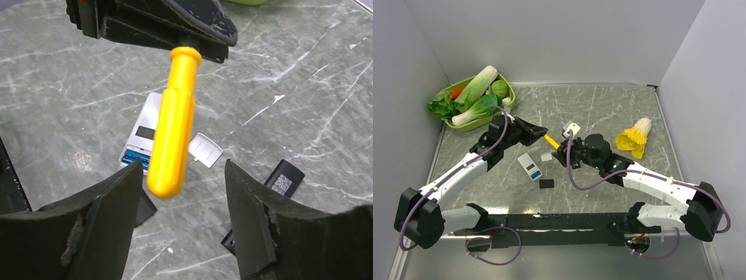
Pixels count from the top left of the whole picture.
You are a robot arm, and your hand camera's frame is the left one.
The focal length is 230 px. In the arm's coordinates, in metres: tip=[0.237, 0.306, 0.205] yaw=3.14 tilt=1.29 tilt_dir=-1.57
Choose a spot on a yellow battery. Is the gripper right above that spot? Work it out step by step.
Yellow battery: pixel (172, 122)
Where the gripper would land: (182, 167)
Offset right in the picture ≈ -0.003 m
Offset up in the picture ≈ 0.011 m
Picture right, in the arm's axes = (cos(yaw), sin(yaw)) = (cos(3.14), sin(3.14)) = (-1.000, 0.002)
Picture up, in the arm's axes = (-sin(yaw), cos(yaw)) = (-0.002, -1.000)
Move = offset right * picture right + offset up * picture up = -0.003 * (-1.000, 0.002) + 0.011 * (-0.002, -1.000) = (0.003, -0.011) m
Target = tip + move = (0.237, 0.306) + (0.003, -0.011) = (0.240, 0.295) m
Length of the move = sqrt(0.003^2 + (-0.011)^2) = 0.011 m
Lined up (within 0.02 m)? 0.011 < 0.02, so yes
